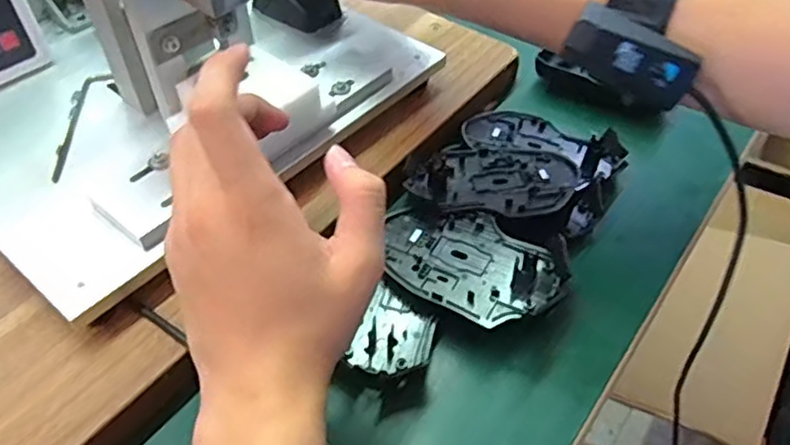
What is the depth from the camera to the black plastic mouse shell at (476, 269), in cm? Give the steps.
Edge pixels: (386, 223), (558, 303)
Real size parallel to the image plane ≈ 11.3 cm
Size in the image = √((558 - 386)² + (303 - 223)²) = 190 px
Focal length ≈ 630 px
Distance from the camera = focal length × real size / size in the image = 630 × 11.3 / 190 = 37.5 cm
